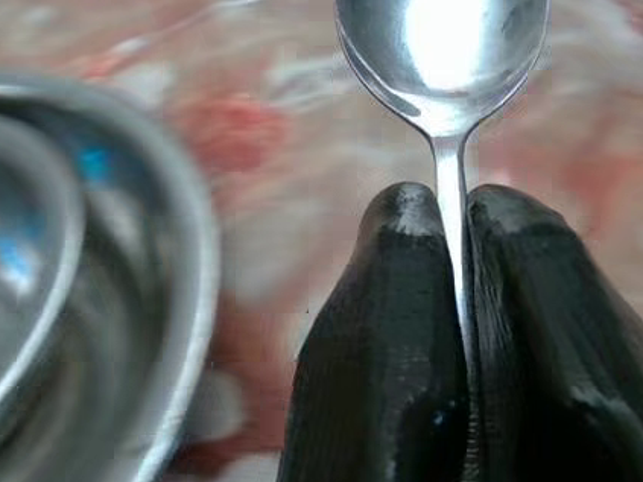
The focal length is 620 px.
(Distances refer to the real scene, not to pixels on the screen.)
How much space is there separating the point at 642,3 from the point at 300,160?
5.94 inches

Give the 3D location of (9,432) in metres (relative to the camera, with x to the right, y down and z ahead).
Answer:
(-0.068, 0.042, 0.139)

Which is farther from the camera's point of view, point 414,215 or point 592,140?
point 592,140

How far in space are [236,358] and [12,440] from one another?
51 millimetres

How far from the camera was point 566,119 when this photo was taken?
0.195m

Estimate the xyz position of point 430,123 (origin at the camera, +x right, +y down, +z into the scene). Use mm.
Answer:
(20, -21, 113)

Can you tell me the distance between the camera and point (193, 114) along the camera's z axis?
21.5cm

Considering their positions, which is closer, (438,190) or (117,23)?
(438,190)

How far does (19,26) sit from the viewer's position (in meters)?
0.260

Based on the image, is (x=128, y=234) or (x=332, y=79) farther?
(x=332, y=79)

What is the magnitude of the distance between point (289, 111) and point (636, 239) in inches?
4.56

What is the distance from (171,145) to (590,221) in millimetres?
114

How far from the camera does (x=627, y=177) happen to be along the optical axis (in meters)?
0.177

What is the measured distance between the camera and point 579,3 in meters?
0.235

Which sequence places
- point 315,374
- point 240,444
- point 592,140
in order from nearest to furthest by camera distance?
1. point 315,374
2. point 240,444
3. point 592,140

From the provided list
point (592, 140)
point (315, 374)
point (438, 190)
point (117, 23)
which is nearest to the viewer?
point (315, 374)

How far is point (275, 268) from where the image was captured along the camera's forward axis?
0.171 meters

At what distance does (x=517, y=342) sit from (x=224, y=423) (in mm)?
98

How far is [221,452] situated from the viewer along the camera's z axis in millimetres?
142

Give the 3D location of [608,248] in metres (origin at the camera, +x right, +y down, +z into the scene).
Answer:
(0.077, 0.002, 0.162)

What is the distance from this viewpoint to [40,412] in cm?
14.4

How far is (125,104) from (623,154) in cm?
14.4

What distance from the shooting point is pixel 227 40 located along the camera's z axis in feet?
0.789
